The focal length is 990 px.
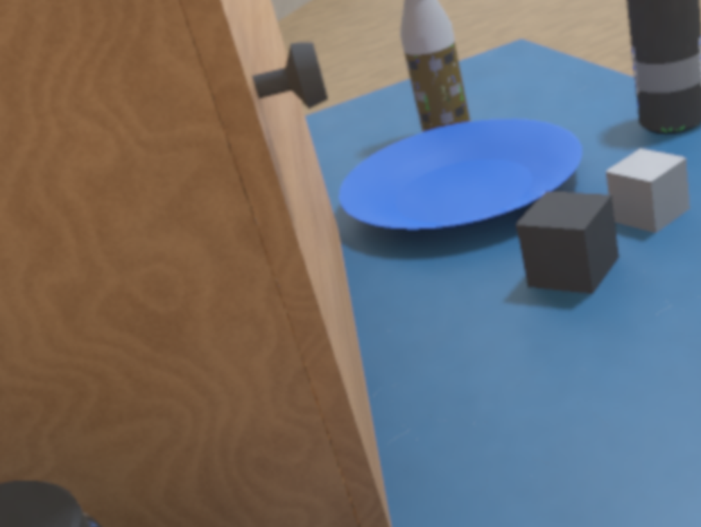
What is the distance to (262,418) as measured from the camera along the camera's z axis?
0.462 metres

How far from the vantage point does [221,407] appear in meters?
0.458

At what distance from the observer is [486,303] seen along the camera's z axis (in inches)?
27.43

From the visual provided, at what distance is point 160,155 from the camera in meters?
0.403

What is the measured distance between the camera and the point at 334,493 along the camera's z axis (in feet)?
1.594

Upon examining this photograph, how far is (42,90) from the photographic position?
15.30 inches

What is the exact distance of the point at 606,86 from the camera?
100.7 centimetres
